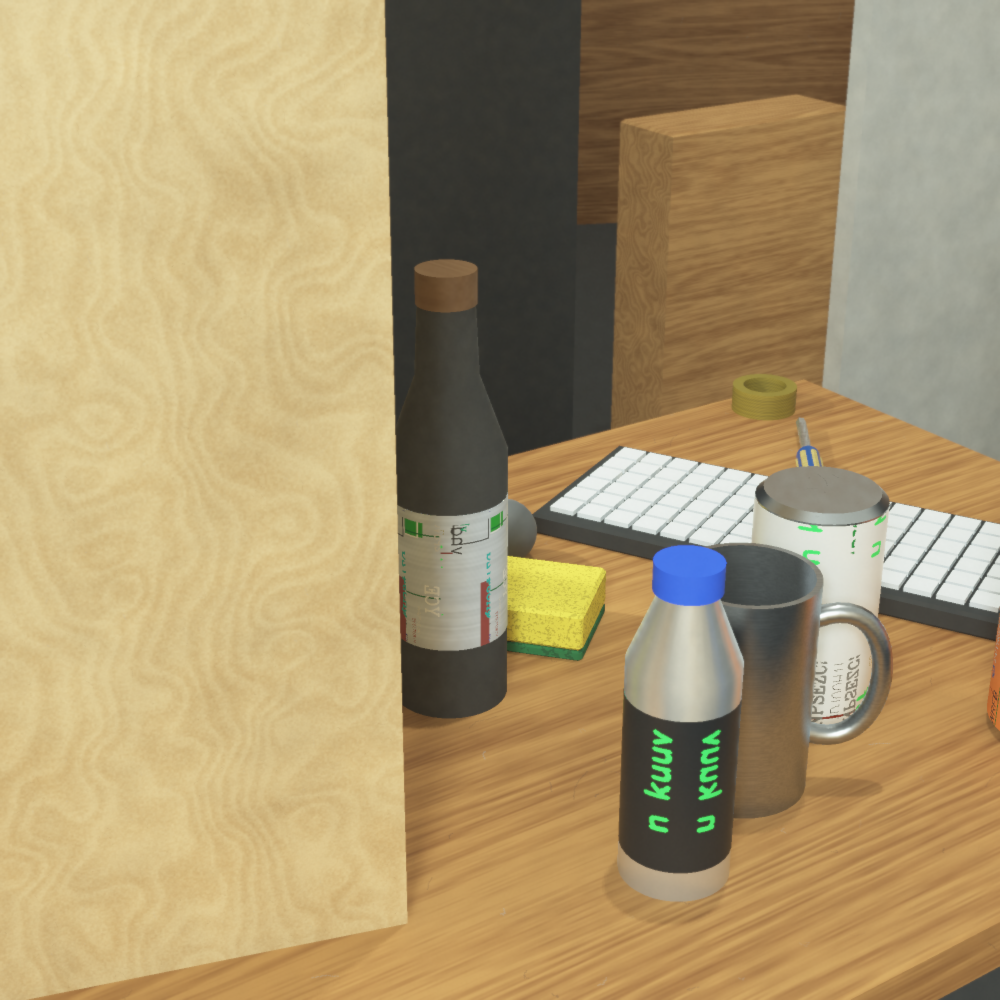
I need to know which is nearer the camera, the spot at x=772, y=109 or the bottle at pixel x=680, y=733.
A: the spot at x=772, y=109 B: the bottle at pixel x=680, y=733
B
Is the spot at x=688, y=86 farther from the camera than the spot at x=323, y=323, or is it the other way around?
A: the spot at x=688, y=86 B: the spot at x=323, y=323
A
The spot at x=236, y=765 from the bottle at pixel x=680, y=733, distance?
A: 32.6 cm B: 18.2 cm
B
Is the spot at x=642, y=335 more distant from the camera than 110 cm?
A: No B: Yes
B
In this picture, how far from the camera is the spot at x=671, y=831?
A: 132.1 cm B: 72.7 cm
B
